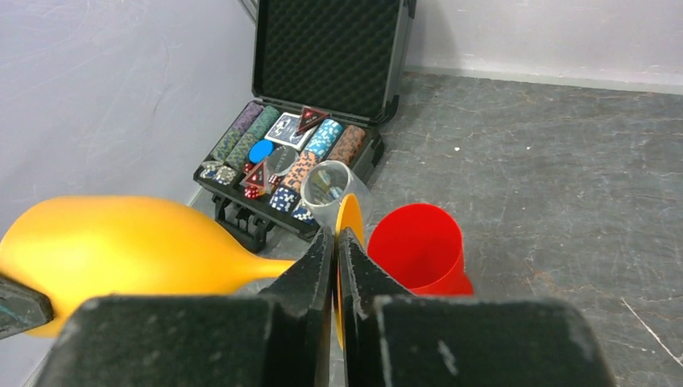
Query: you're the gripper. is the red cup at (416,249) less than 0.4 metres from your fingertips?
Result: Yes
